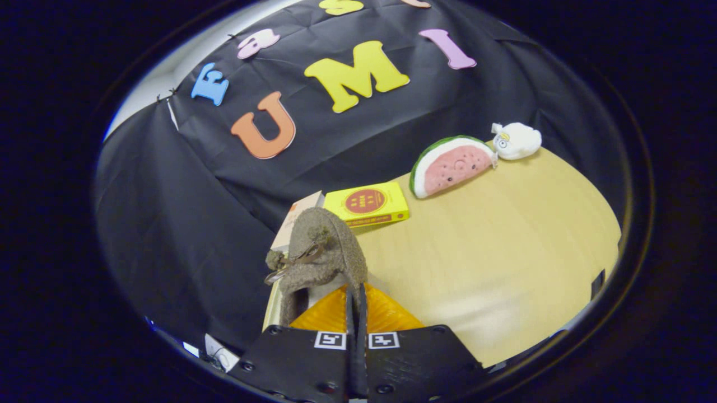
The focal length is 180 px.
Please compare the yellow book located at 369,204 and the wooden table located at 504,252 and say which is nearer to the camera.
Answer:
the wooden table
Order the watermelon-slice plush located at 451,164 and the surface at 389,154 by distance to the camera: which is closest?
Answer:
the watermelon-slice plush located at 451,164
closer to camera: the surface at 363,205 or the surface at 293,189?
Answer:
the surface at 363,205
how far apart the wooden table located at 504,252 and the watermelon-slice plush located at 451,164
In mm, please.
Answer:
about 328 mm
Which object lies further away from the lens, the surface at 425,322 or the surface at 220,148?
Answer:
the surface at 220,148
